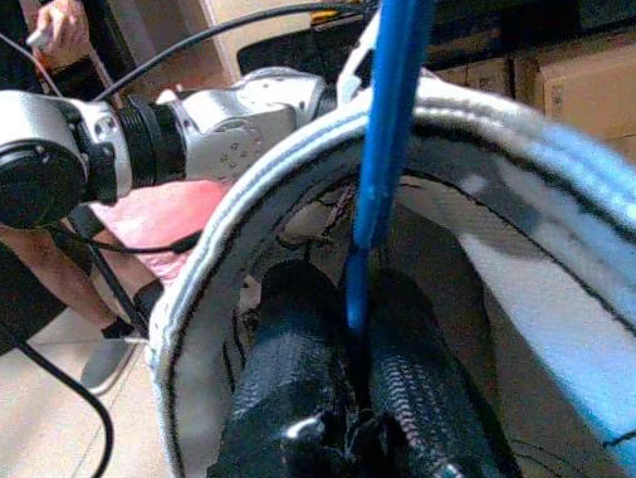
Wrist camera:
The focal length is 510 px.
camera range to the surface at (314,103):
34 cm
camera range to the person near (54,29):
82 cm
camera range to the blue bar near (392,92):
6 cm
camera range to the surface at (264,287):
9 cm
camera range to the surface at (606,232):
7 cm
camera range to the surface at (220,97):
33 cm
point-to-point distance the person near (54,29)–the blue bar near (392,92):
94 cm
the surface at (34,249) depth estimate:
117 cm
